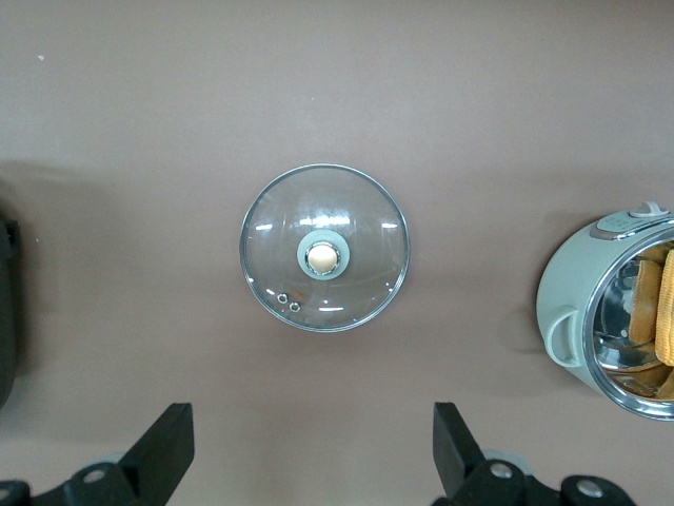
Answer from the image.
wrist frame vert delta from the gripper axis to the lid @ (x=323, y=247)	Up by 4.4 cm.
the lid @ (x=323, y=247) distance along gripper axis	36.7 cm.
